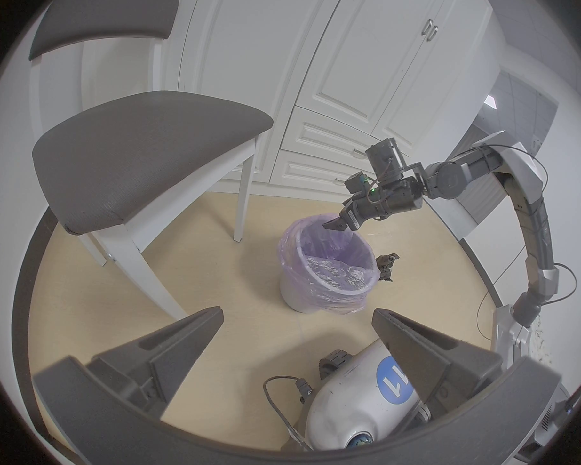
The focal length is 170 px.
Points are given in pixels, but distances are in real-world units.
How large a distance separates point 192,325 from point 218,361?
423mm

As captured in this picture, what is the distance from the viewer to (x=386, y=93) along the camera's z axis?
1.668 ft

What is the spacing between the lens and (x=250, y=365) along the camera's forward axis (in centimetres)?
36.3

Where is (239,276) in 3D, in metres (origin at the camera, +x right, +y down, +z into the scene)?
(-0.168, 0.143, 0.520)

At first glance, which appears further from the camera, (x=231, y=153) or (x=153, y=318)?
(x=153, y=318)

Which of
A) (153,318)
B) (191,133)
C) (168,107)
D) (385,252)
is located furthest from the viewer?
(385,252)

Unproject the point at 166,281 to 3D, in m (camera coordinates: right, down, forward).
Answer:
(-0.376, 0.149, 0.423)

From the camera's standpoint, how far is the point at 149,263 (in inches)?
17.05

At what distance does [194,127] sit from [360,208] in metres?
0.31

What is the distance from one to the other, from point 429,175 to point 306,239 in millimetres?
310

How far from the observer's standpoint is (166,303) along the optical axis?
22.7cm

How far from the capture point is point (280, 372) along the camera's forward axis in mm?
370

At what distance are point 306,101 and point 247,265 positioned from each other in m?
0.63

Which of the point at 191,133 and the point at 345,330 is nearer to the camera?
the point at 191,133

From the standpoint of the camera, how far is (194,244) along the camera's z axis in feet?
1.76

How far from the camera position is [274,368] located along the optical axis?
37.4 cm

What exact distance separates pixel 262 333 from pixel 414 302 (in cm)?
75.9

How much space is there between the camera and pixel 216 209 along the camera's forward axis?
0.67m

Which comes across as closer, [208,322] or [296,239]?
[208,322]

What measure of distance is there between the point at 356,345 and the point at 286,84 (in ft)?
3.02

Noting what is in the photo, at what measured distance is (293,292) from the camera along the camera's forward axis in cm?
42.9

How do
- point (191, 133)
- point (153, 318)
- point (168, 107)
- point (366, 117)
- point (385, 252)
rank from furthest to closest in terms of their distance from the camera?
point (385, 252) > point (366, 117) > point (153, 318) > point (168, 107) > point (191, 133)

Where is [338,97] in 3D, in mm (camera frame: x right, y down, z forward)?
(181, -518, 507)
